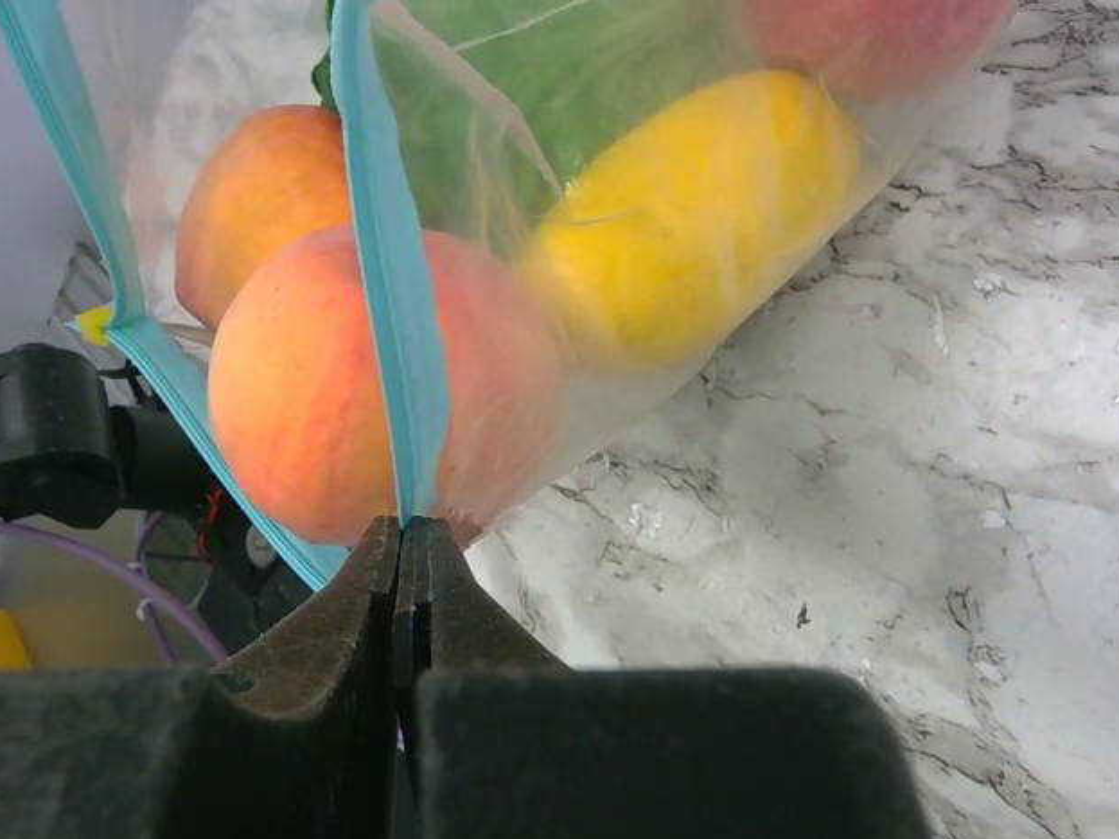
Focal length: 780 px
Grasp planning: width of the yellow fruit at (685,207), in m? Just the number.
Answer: 0.056
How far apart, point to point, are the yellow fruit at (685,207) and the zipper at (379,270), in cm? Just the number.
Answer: 9.3
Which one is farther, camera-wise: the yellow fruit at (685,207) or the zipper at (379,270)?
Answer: yellow fruit
